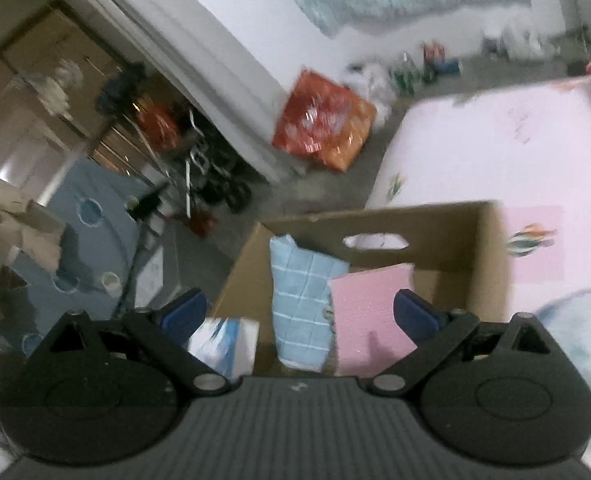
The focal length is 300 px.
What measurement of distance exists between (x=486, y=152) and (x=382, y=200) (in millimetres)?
175

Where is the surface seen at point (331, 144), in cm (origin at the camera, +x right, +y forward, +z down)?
(15.9, 130.6, -42.3)

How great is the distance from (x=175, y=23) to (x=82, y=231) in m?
1.545

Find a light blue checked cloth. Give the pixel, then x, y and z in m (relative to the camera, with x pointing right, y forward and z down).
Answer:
(301, 294), at (0.007, 0.372, 0.067)

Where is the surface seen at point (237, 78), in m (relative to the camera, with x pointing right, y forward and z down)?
(-0.257, 1.200, -0.708)

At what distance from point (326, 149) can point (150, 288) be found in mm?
933

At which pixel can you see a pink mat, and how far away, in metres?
(374,323), 0.290 metres

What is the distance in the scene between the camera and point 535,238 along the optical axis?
0.255 metres

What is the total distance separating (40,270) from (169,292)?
150.0 centimetres

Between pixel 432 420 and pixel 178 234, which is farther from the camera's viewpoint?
pixel 178 234

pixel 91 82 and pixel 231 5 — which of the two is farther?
pixel 91 82

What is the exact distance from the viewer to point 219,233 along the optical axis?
5.876ft

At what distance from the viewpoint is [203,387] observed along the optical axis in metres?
0.058

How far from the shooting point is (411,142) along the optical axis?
1.563 feet

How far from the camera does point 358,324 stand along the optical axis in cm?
29.6

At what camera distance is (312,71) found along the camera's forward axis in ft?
3.788

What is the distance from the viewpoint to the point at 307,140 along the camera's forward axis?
4.273ft

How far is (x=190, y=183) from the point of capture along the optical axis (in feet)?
4.939

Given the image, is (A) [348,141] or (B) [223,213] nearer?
(A) [348,141]
